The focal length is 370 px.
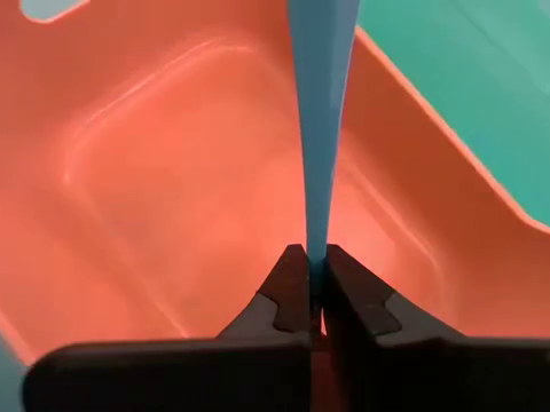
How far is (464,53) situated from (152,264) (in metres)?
0.19

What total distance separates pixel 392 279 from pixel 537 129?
0.12m

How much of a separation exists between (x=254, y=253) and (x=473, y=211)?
8.7 cm

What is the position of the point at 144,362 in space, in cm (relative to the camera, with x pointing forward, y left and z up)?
(3.5, 1.2, -1.5)

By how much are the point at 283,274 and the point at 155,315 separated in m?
0.09

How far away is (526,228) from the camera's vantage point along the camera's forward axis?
125 millimetres

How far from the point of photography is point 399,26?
199mm

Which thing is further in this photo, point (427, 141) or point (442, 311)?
point (442, 311)

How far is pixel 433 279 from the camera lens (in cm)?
16.8

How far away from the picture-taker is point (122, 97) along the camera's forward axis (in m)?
0.17

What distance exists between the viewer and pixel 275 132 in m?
0.17

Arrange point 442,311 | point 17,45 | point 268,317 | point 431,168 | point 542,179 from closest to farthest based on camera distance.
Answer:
1. point 268,317
2. point 17,45
3. point 431,168
4. point 442,311
5. point 542,179

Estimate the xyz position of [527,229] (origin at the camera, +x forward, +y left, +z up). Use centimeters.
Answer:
(12.5, -8.4, -0.8)

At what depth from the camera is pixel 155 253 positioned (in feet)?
0.52

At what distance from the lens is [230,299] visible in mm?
158

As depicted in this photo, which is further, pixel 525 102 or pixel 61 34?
pixel 525 102

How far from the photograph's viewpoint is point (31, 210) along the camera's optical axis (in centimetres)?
12.7

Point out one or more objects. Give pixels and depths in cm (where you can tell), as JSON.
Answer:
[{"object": "light-teal handle", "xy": [321, 126]}, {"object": "coral rectangular plastic tray", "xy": [138, 206], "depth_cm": 16.0}]
